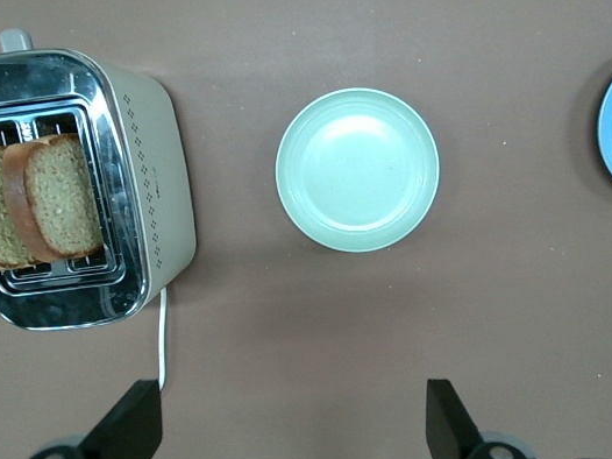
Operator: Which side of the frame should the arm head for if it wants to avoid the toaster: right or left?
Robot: right
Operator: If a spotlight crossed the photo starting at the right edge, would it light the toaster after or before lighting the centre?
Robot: after
